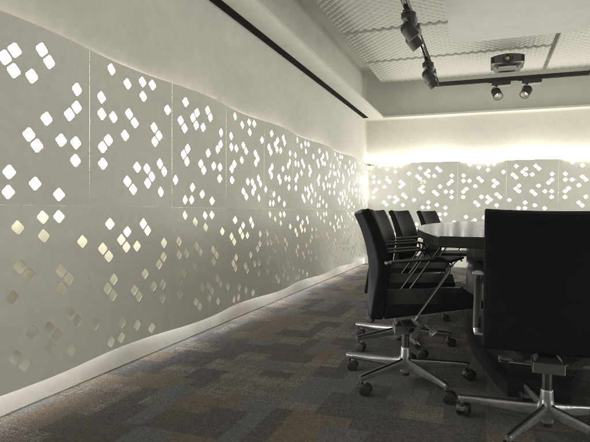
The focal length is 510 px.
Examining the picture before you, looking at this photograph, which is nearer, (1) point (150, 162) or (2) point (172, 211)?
(1) point (150, 162)

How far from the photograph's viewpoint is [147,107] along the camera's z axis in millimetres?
2509

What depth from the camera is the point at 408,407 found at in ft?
6.37

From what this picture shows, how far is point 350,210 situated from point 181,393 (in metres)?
4.46

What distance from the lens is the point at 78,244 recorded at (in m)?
2.09

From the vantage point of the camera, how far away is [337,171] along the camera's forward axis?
5.69 meters

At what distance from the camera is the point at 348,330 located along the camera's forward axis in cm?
318

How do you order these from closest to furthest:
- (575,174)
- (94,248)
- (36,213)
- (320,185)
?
1. (36,213)
2. (94,248)
3. (320,185)
4. (575,174)

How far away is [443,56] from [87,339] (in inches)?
196

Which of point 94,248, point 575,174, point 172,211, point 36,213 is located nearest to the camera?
point 36,213

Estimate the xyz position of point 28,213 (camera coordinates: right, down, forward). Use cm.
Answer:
(-98, -3, 188)

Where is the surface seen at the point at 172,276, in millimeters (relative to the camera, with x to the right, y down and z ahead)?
(-650, 295, 2711)

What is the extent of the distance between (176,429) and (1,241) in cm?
88

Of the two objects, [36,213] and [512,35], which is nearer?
[36,213]

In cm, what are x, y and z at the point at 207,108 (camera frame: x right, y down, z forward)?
(-54, -69, 314)

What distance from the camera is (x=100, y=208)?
2.19 meters

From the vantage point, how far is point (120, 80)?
2326 mm

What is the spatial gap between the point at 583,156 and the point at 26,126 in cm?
641

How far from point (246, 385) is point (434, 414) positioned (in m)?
0.77

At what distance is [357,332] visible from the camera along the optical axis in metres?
3.03

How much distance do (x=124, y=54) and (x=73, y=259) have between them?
101 centimetres

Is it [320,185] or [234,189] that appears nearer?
[234,189]

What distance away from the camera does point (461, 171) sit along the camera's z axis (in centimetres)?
672
